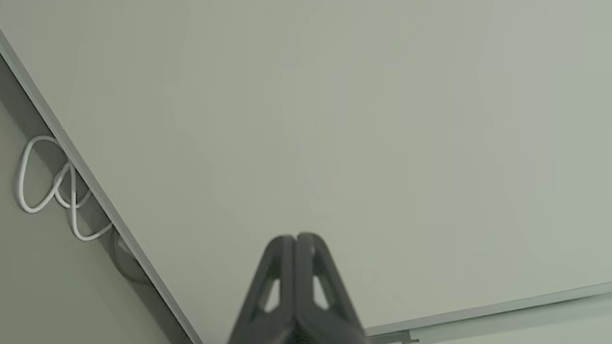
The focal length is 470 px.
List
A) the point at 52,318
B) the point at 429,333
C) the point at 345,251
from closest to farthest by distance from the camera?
1. the point at 52,318
2. the point at 345,251
3. the point at 429,333

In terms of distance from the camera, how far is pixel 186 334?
1.043m

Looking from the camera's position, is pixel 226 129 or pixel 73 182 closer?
pixel 226 129

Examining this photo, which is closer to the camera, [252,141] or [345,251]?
[252,141]

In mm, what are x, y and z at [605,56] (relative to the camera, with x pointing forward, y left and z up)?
(636, -403, 155)

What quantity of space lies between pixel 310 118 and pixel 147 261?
0.408 m

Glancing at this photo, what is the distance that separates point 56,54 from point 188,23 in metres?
0.198

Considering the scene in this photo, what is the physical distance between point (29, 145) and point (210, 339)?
19.52 inches

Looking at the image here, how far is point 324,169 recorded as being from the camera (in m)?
0.742

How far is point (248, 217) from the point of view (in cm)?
79.3

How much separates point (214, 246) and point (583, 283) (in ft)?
2.184

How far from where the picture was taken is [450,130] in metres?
0.700

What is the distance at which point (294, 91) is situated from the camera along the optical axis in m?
0.684

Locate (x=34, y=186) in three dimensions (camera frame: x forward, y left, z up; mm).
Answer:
(743, 429, -23)

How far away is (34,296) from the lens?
0.674 m

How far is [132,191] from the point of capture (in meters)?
0.778

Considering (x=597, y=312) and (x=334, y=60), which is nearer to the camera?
(x=334, y=60)

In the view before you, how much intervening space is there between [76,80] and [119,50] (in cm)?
8.4

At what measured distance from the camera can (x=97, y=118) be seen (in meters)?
0.718

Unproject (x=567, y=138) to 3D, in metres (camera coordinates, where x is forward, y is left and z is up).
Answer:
(0.695, -0.387, 0.050)

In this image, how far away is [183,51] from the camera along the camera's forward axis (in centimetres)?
66.4

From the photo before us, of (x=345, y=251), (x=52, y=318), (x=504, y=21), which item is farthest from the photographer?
(x=345, y=251)

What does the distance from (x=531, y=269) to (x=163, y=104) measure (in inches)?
26.59
